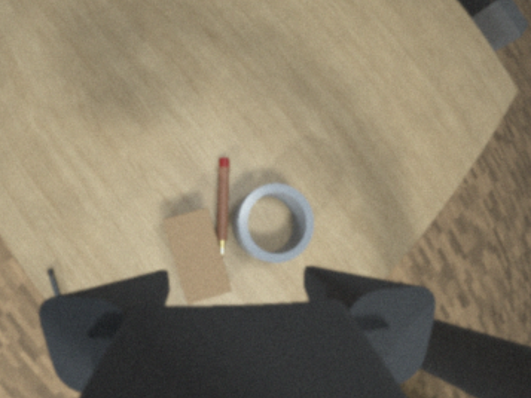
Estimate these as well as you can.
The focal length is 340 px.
from the fingertips, is the roll of tape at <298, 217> under 0.2 meters away
(yes/no)
Answer: no
from the fingertips, is the box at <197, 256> under 0.2 meters away
(yes/no)
Answer: no
from the fingertips, is the pen at <54, 281> under 0.1 meters away
(yes/no)
Answer: no
from the fingertips, is the marker at <222, 202> under 0.1 meters away
(yes/no)
Answer: no
